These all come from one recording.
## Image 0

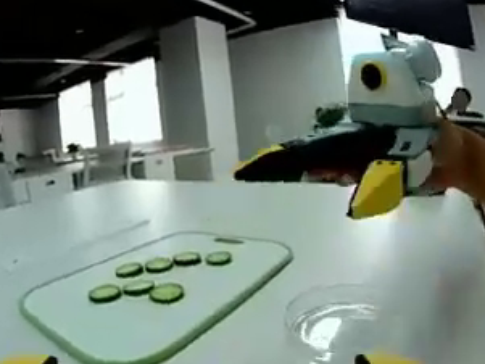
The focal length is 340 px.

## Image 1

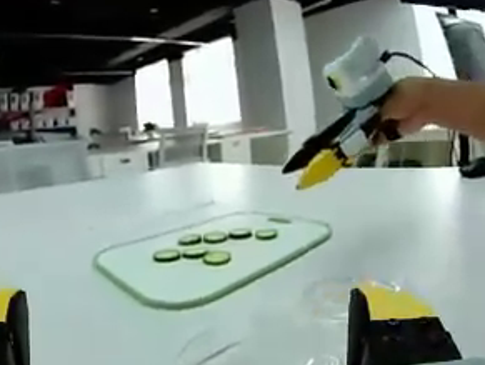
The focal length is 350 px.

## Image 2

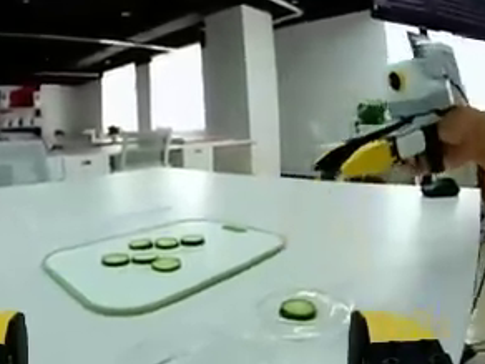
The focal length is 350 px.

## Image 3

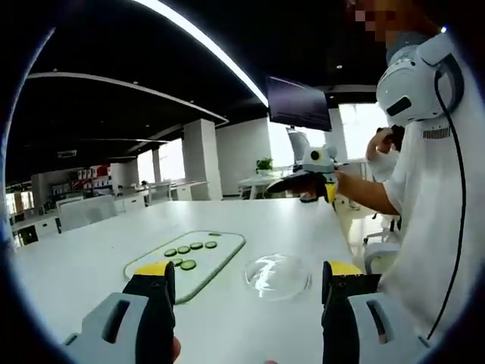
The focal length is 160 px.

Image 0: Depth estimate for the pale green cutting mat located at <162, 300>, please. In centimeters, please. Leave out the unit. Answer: 28.6
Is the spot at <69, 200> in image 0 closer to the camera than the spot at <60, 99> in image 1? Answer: Yes
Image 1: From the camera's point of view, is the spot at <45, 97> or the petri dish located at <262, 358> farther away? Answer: spot at <45, 97>
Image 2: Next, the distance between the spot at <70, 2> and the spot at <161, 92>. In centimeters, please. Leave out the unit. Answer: 228.8
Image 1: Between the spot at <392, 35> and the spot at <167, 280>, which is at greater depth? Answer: spot at <392, 35>
